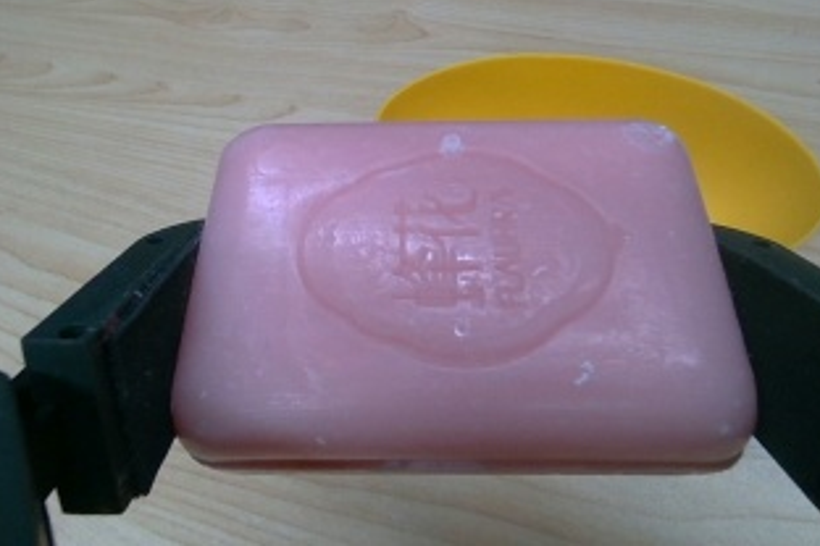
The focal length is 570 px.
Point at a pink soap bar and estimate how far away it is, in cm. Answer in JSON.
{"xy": [461, 313], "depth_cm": 7.3}
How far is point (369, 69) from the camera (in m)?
0.280
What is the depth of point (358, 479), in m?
0.179
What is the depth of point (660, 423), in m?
0.067
